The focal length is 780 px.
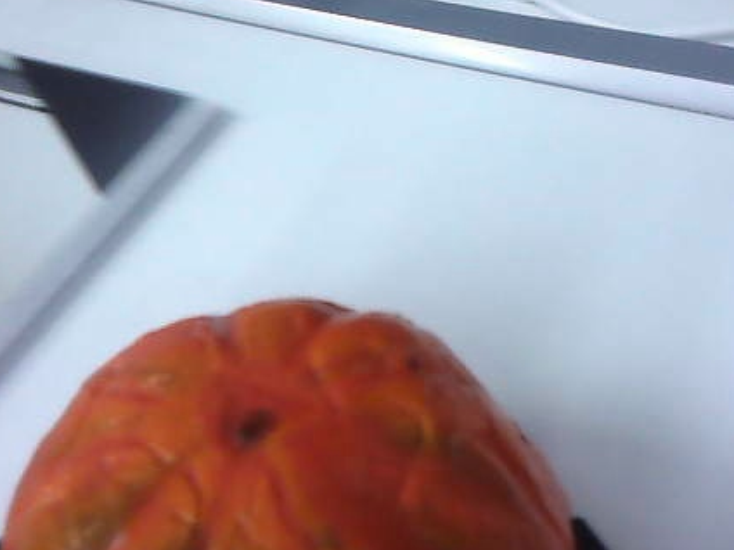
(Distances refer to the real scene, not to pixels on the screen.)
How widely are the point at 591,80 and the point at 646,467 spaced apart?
11.3cm

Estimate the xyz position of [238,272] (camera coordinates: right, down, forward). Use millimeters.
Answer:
(-32, -1, 193)

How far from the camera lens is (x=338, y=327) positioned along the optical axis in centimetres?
9.3

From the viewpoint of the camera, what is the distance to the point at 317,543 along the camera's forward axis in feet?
0.23

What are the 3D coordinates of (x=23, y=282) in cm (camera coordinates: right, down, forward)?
(-8.6, 0.2, 19.9)

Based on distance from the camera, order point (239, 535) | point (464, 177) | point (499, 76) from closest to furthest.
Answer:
point (239, 535) < point (464, 177) < point (499, 76)

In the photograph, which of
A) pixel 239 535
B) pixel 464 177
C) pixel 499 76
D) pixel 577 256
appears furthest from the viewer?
pixel 499 76

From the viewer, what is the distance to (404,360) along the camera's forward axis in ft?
0.29

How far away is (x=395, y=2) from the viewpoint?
0.25 m

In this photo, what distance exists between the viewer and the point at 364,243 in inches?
7.60

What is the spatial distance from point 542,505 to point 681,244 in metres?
0.11

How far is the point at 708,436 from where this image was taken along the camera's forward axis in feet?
0.49

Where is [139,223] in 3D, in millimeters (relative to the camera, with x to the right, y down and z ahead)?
(-60, -14, 209)

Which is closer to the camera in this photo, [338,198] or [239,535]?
[239,535]

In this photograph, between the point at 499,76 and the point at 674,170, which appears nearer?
the point at 674,170

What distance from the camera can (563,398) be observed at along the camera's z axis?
0.16 m

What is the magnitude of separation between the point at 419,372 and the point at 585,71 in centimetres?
15.4

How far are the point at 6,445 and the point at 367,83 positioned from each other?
137mm

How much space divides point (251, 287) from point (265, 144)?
53 millimetres

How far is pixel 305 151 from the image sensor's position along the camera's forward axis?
219 mm

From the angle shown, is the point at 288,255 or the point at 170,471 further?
the point at 288,255

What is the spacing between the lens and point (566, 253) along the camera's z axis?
0.18 metres

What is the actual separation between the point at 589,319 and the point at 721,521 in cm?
4.7
